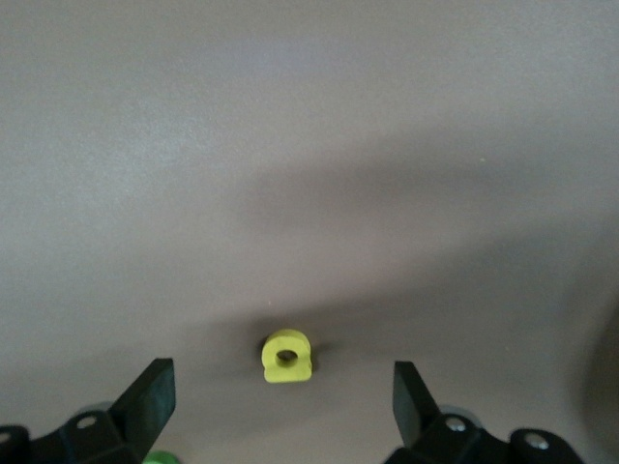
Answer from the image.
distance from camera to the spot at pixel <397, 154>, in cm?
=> 17.6 cm
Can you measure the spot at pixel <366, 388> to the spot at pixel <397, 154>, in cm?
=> 12.3 cm
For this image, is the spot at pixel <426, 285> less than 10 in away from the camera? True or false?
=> True
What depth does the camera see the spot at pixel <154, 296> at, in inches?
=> 7.5 in
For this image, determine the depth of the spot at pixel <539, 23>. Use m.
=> 0.164 m
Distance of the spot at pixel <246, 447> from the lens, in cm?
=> 20.7 cm
